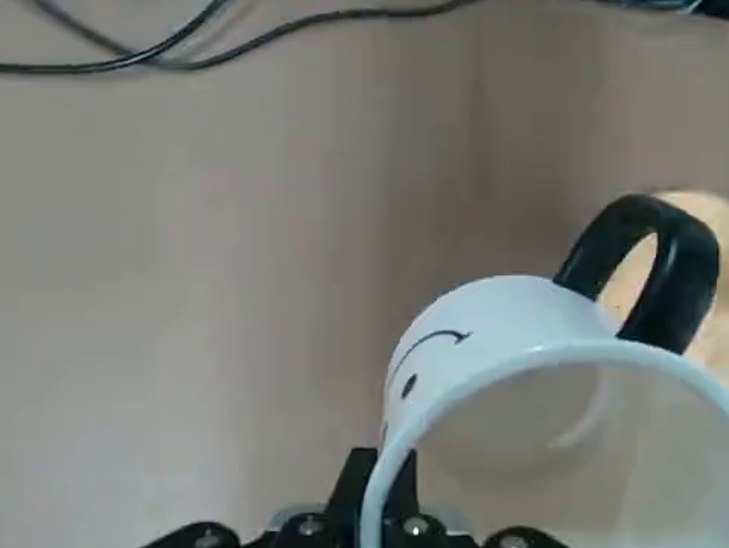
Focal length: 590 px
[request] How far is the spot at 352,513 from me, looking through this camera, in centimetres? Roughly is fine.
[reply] The camera is 12 centimetres from the spot at 352,513.
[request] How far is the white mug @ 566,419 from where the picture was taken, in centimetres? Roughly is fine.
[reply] I'd estimate 19 centimetres.
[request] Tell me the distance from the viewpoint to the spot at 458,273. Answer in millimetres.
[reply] Estimated at 375 millimetres.
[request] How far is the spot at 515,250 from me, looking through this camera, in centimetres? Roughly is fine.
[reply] I'd say 38 centimetres.
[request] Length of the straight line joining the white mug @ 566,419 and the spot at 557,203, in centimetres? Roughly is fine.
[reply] Close to 23 centimetres.
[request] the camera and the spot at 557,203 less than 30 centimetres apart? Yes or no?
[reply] No.
